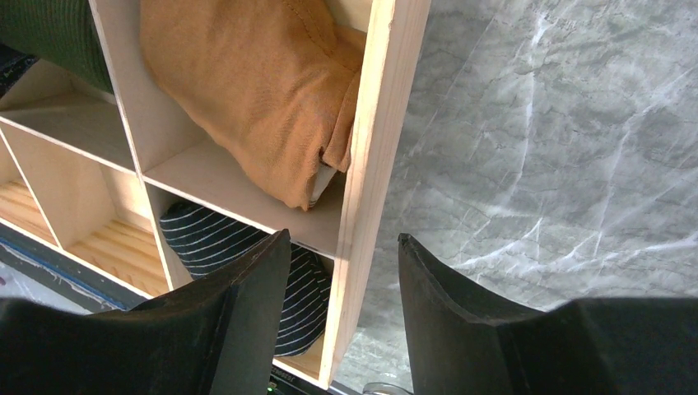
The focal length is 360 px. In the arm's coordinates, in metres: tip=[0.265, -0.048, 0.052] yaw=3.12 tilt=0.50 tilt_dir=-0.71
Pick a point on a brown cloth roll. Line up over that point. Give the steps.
Brown cloth roll: pixel (253, 61)
Going straight down, the gripper lands at: (341, 240)
Offset right in the picture ≈ -0.033 m
Offset up in the picture ≈ 0.069 m
Picture right, in the arm's axes = (cos(yaw), sin(yaw)) = (cos(3.12), sin(3.12)) = (-1.000, 0.022)
Picture up, in the arm's axes = (-sin(yaw), cos(yaw)) = (-0.022, -1.000)
Move = offset right × picture right + offset up × picture up = -0.033 × (-1.000, 0.022) + 0.069 × (-0.022, -1.000) = (0.031, -0.070) m
Target = tip + move = (0.265, -0.048) + (0.031, -0.070) = (0.296, -0.118) m
Length of the move = √(0.031² + (-0.070)²) = 0.077 m
Lined up to begin with (within 0.02 m)? 0.077 ≥ 0.02, so no
